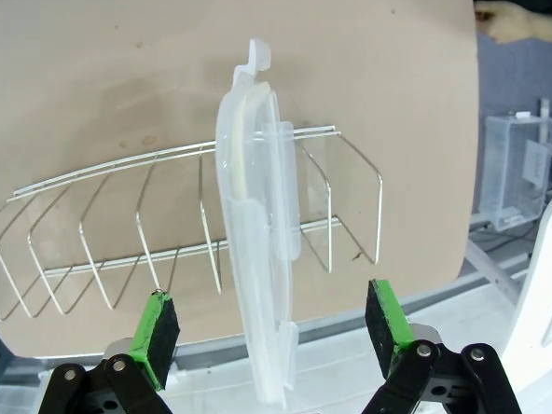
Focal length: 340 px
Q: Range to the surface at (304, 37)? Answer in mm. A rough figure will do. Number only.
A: 251
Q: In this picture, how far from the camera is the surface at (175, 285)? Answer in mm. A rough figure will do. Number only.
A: 317
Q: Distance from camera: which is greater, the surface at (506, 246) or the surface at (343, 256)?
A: surface at (506, 246)
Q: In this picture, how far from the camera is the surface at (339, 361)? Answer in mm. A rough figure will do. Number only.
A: 1596
